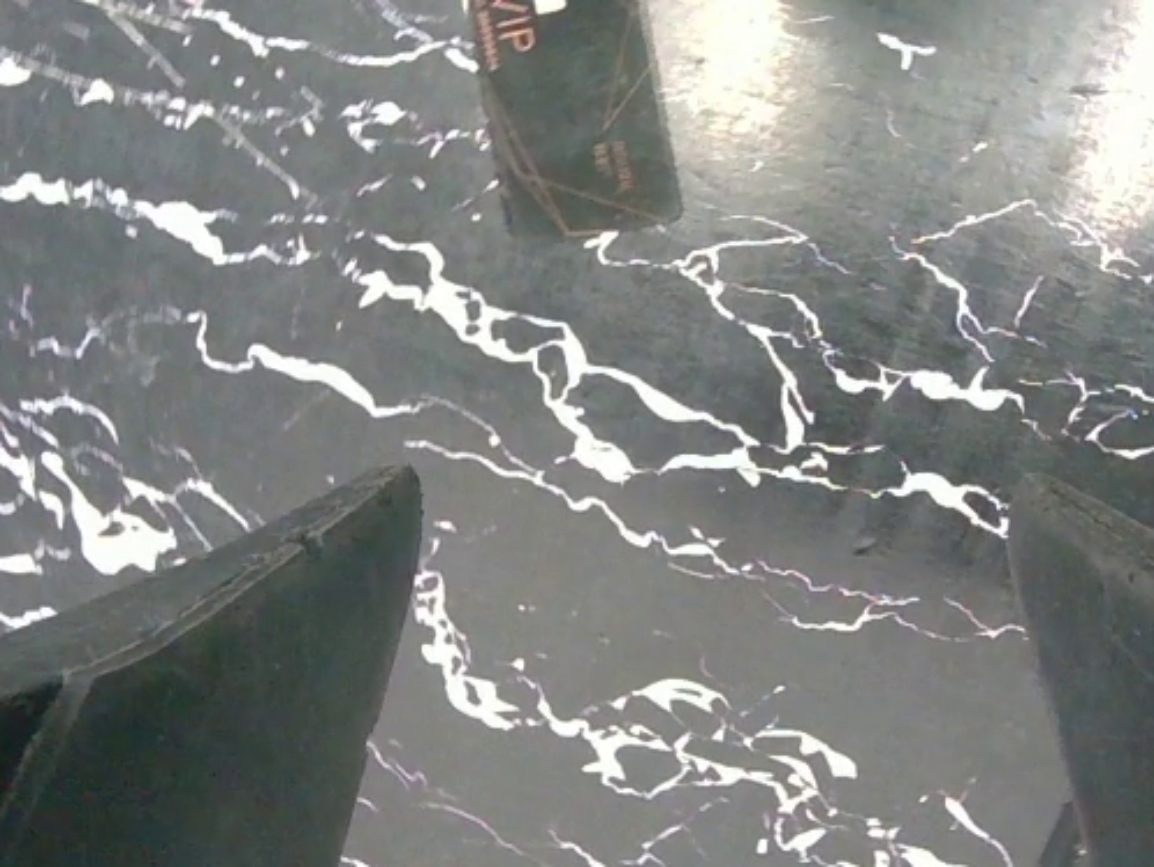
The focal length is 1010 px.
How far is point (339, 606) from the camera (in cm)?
12.0
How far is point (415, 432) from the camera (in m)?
0.344
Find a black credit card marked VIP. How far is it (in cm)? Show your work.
Location: (580, 142)
Edge pixels: (486, 107), (657, 76)
Size in the image = sqrt((657 - 486)^2 + (107 - 76)^2) = 174 px
Actual size ≈ 5.5 cm
Distance from the camera = focal length * actual size / size in the image = 1010 * 5.5 / 174 = 31.9 cm
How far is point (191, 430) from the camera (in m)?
0.357
